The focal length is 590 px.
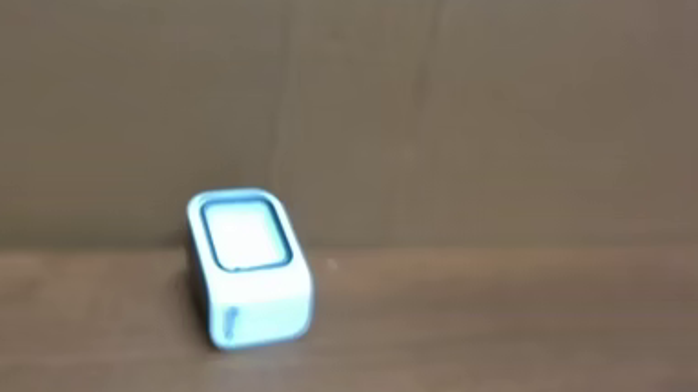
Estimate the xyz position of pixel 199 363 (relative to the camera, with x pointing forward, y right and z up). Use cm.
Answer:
(46.7, -12.3, -13.8)

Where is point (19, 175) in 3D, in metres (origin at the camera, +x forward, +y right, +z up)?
(0.536, -0.318, 0.020)

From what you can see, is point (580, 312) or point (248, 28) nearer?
point (248, 28)

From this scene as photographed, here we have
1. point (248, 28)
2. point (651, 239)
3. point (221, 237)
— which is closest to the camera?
point (221, 237)

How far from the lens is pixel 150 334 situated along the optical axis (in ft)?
1.592

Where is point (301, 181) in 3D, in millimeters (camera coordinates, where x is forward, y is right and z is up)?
(629, -52, 15)

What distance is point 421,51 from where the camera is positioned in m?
0.599

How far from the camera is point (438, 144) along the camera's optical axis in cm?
65.7

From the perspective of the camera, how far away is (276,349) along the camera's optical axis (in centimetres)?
50.2

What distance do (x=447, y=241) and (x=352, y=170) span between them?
16.5cm

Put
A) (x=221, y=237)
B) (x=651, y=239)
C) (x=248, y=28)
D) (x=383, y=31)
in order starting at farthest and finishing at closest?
(x=651, y=239) > (x=383, y=31) > (x=248, y=28) > (x=221, y=237)

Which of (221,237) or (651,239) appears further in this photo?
(651,239)

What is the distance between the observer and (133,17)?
502 millimetres

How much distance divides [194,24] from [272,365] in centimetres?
30.4

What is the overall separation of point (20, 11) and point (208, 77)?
0.548 ft

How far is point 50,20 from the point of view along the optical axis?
0.482 m

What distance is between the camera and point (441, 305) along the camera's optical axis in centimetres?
61.0

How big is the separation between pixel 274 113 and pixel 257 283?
0.601 ft

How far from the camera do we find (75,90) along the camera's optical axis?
0.515 meters

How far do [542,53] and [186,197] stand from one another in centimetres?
39.1

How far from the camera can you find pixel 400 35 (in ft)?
1.914

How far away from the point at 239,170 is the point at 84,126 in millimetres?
156

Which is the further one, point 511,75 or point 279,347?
point 511,75
